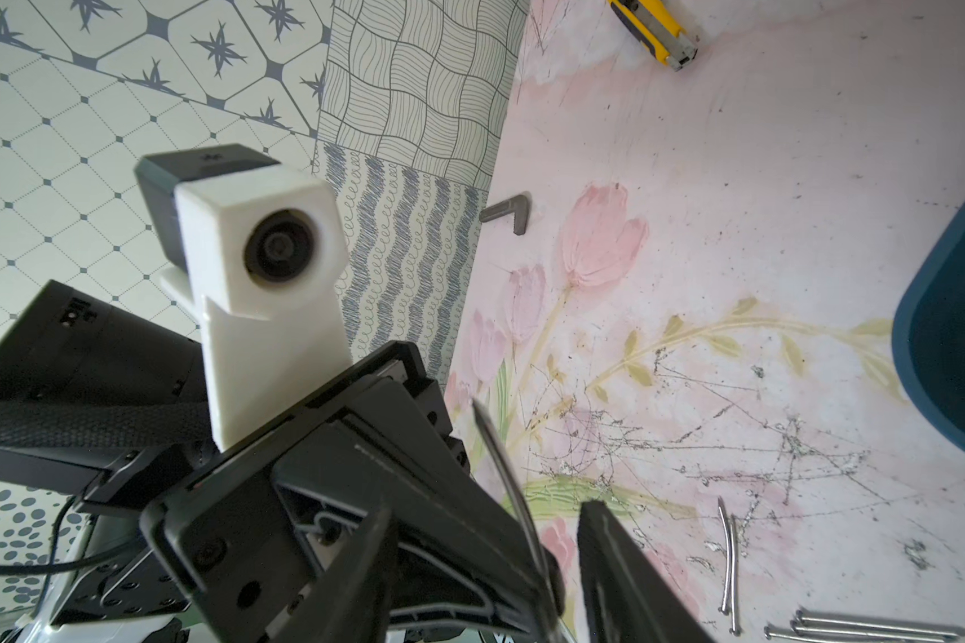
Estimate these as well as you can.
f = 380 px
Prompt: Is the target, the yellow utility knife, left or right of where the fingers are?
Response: Right.

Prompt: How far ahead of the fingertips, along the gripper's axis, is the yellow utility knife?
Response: 0.369 m.

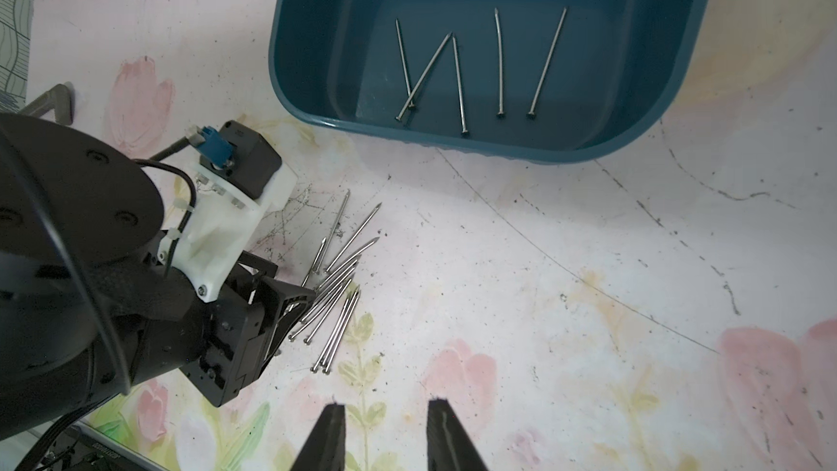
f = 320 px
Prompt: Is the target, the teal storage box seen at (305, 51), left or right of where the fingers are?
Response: Left.

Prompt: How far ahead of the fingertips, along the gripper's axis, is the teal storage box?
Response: 0.227 m.

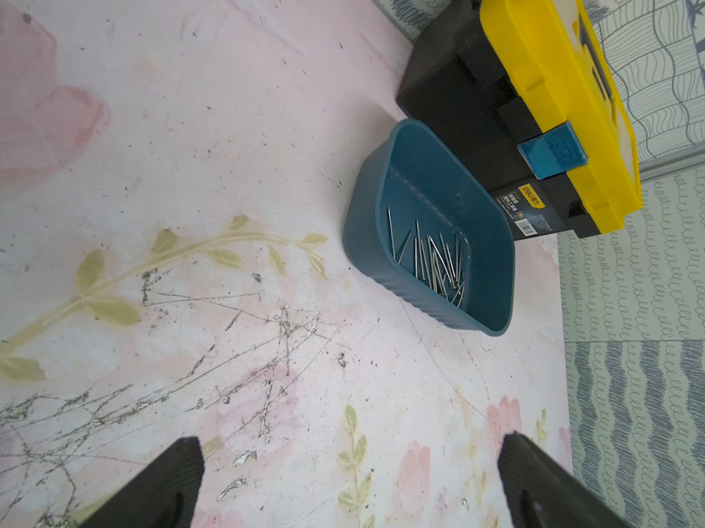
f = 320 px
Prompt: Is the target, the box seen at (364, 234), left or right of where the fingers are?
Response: Right.

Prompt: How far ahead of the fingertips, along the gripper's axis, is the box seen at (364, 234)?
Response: 0.210 m.

